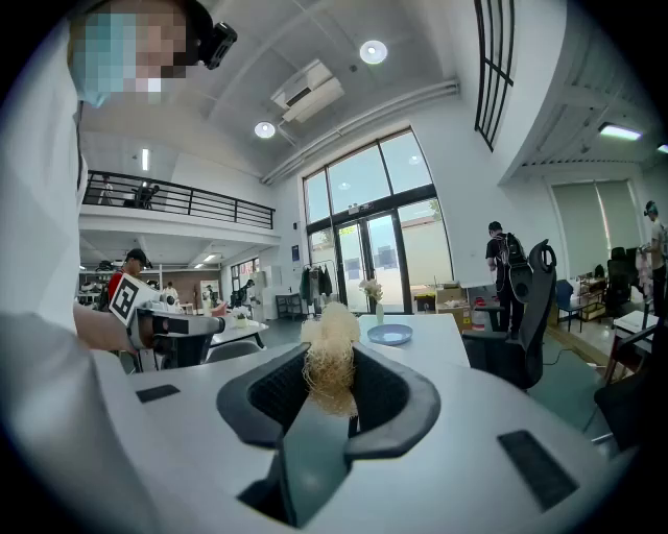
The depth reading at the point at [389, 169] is 11 feet.
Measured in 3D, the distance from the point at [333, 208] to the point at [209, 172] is 12 feet.
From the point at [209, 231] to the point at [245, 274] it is 10 feet.
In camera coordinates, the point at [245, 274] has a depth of 20 feet.
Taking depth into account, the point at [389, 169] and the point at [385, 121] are 4 feet apart.
